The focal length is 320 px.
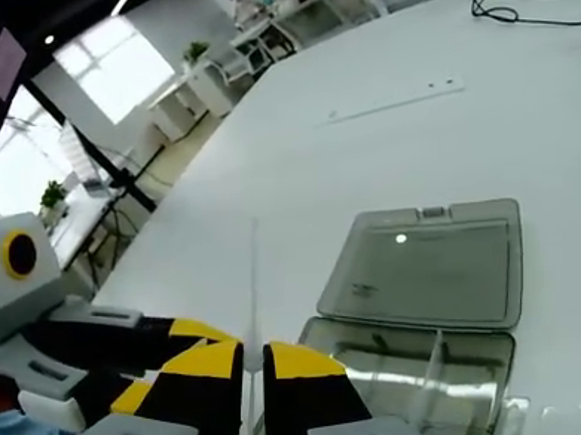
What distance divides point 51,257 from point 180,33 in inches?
252.04

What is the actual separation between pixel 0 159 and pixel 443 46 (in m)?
5.233

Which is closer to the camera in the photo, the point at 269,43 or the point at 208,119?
the point at 269,43

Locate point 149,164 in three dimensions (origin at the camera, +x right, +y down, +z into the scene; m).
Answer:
(-2.308, -0.874, 4.741)

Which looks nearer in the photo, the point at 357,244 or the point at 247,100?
the point at 357,244

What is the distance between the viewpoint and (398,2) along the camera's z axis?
4.272 ft

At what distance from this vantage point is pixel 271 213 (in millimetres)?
463

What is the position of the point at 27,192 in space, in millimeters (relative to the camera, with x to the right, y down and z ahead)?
(-3812, -327, 3400)

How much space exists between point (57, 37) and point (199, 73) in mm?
2874

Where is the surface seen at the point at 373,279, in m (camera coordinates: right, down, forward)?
(0.071, 0.053, 0.257)

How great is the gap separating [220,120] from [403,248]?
4.034 m

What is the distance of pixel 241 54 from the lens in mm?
3105

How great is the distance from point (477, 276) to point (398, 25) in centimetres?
77.7

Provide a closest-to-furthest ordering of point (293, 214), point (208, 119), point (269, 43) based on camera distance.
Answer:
point (293, 214)
point (269, 43)
point (208, 119)

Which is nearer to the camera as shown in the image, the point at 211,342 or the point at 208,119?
the point at 211,342

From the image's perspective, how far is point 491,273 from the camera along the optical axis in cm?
19.8

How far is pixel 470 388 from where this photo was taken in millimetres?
171

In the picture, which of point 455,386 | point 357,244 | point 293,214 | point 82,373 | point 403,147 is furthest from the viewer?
point 293,214

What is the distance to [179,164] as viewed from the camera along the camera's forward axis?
3.706 m

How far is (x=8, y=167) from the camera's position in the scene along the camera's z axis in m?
3.177

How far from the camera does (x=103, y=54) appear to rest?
4.139 m

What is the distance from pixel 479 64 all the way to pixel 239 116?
687 millimetres

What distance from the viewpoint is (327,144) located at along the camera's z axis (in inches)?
19.75
